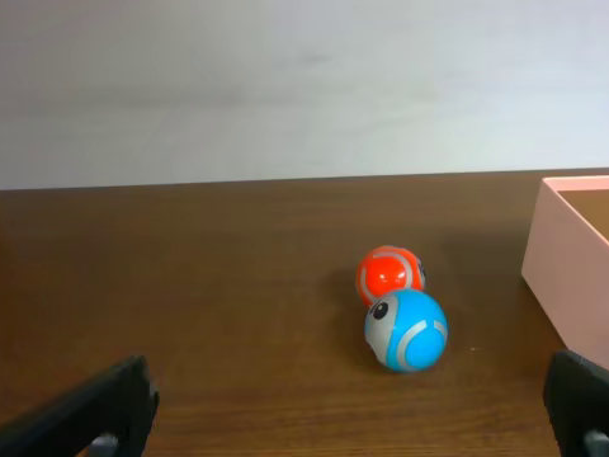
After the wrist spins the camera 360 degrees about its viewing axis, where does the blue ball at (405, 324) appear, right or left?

right

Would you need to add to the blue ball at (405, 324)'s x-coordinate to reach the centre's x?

no

